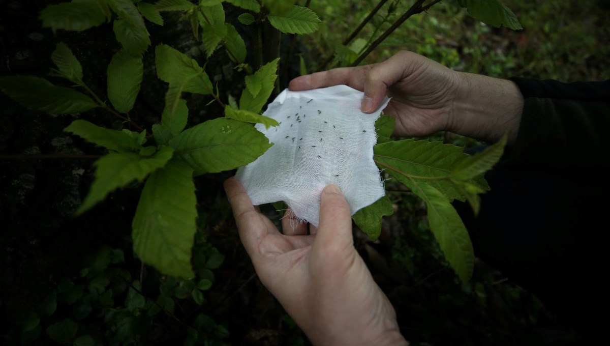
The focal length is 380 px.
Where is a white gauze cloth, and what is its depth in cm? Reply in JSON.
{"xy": [316, 151], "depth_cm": 38.2}
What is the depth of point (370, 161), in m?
0.357
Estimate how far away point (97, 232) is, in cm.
45.8
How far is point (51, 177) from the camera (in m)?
0.395
